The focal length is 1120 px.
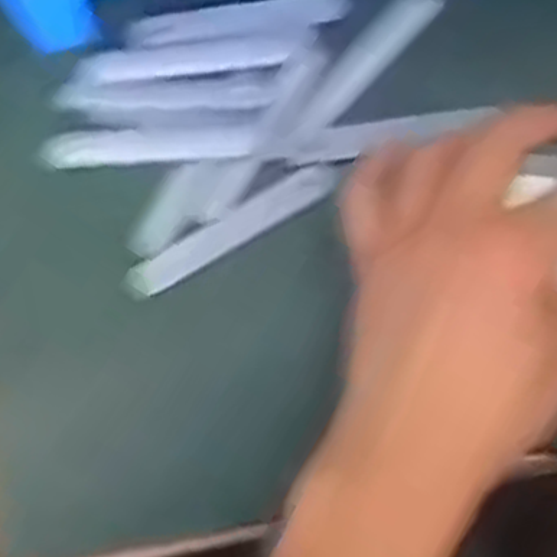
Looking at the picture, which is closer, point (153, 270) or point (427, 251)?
point (427, 251)

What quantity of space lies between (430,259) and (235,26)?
0.172 metres

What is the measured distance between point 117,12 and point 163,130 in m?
0.064

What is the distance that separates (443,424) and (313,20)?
22.0cm

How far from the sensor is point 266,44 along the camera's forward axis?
50.8cm

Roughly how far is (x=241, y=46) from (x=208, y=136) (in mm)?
48

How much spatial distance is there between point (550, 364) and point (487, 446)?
3.5cm

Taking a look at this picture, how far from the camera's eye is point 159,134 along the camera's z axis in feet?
1.628

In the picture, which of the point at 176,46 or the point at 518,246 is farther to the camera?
the point at 176,46

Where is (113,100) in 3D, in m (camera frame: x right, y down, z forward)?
(-0.075, -0.081, 0.500)

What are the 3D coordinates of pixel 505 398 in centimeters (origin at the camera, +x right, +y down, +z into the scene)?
(7.5, 4.0, 38.1)

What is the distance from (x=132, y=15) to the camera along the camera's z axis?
512 millimetres

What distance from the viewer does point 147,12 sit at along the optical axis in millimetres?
513

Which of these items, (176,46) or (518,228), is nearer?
(518,228)

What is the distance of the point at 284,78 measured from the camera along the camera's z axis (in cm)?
50.0

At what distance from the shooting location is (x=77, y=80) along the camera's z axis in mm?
504

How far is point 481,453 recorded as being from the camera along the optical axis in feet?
1.246

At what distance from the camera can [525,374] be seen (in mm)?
383

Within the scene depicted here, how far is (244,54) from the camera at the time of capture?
50.8cm

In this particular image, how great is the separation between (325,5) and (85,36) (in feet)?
0.370

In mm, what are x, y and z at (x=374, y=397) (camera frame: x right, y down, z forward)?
(33, 40, 391)
